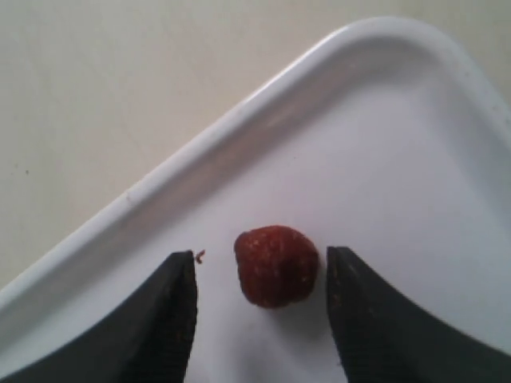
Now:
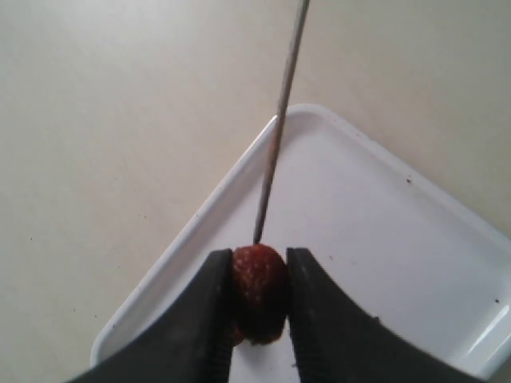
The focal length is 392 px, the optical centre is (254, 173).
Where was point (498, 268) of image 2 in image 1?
out of view
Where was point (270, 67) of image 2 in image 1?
out of view
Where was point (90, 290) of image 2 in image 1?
out of view
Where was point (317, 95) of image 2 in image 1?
[412, 15]
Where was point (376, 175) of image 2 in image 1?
[489, 214]
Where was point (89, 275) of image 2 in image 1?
out of view
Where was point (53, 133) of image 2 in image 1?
out of view
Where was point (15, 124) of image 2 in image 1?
out of view
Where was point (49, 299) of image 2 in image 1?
out of view
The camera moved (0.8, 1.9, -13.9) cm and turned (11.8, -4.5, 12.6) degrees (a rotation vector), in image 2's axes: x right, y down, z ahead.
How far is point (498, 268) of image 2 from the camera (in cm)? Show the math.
Match in image 1: out of view, so can't triangulate
Depth ≈ 22.9 cm
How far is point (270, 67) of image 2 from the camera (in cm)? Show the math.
Match in image 1: out of view, so can't triangulate
Depth ≈ 28.3 cm
